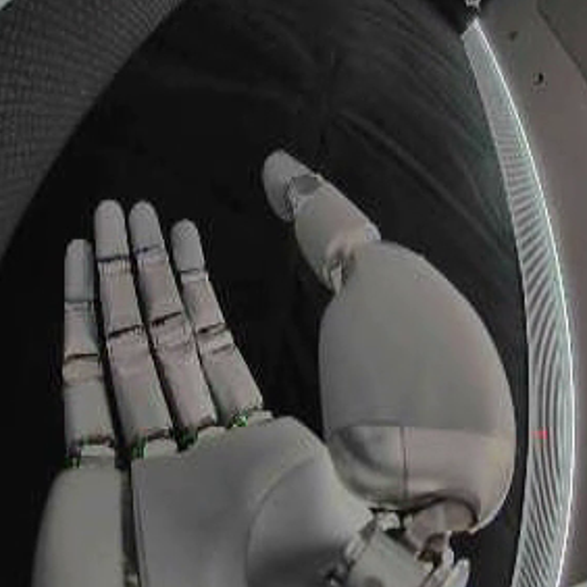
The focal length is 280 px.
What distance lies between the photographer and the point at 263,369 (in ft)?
1.929

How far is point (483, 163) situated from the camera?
4.347 feet

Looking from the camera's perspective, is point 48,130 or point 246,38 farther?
point 246,38

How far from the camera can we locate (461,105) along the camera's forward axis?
1.372m

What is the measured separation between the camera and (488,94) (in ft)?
5.446

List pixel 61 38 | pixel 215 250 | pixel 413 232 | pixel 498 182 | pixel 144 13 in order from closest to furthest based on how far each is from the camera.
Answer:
pixel 61 38
pixel 144 13
pixel 215 250
pixel 413 232
pixel 498 182

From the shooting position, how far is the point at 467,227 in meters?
1.070

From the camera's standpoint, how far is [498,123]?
5.143 ft

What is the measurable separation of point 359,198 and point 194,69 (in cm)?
57.0

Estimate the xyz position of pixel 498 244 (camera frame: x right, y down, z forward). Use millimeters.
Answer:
(1034, -173, 1192)

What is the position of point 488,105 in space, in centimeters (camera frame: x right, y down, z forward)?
(150.8, -109.7, 164.4)

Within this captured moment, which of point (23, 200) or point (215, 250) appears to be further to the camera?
point (215, 250)

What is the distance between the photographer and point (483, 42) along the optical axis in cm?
175.0

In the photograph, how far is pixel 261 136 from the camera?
2.319 feet

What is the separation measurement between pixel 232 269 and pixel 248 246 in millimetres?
61

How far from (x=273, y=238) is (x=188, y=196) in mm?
215

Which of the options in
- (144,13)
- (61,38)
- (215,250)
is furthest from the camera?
(215,250)

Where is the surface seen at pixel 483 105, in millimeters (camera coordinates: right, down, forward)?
(1440, -1072, 1617)

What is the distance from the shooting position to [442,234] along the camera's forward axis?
0.969m

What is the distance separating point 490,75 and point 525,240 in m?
1.221

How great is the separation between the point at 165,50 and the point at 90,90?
60.1 cm

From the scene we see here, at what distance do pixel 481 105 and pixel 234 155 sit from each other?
1.964 m

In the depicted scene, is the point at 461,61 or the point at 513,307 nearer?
the point at 513,307
